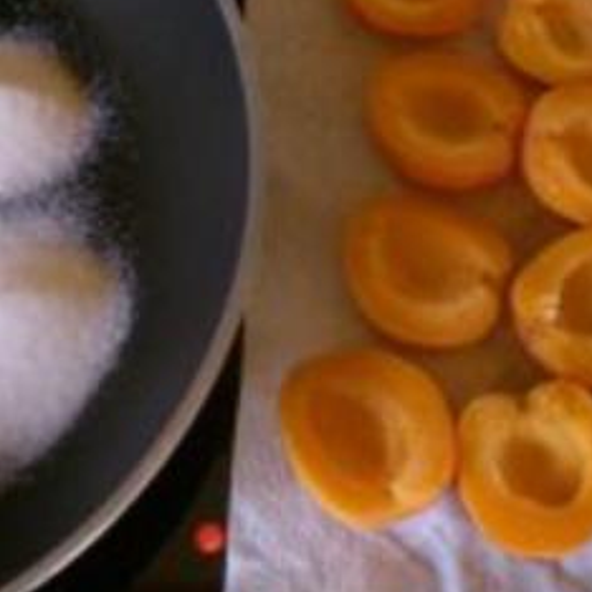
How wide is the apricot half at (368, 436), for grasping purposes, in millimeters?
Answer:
49
